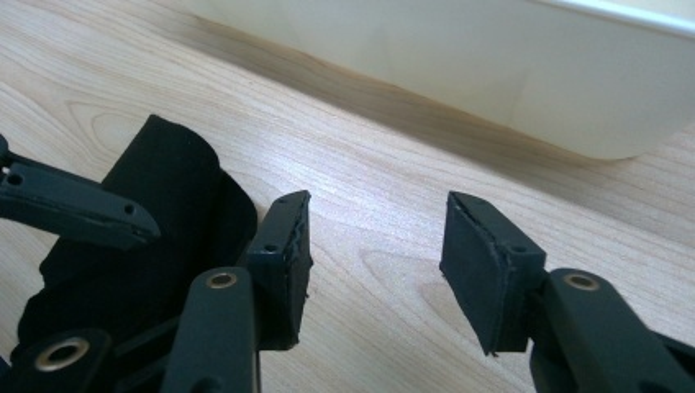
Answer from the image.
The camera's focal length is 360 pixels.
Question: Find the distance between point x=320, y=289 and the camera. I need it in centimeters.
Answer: 15.8

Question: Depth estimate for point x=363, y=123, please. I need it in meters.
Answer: 0.183

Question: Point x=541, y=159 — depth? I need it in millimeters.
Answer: 157

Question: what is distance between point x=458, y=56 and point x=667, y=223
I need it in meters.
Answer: 0.104

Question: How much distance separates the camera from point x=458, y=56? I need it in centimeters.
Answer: 13.3

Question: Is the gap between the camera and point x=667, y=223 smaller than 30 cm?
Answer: yep

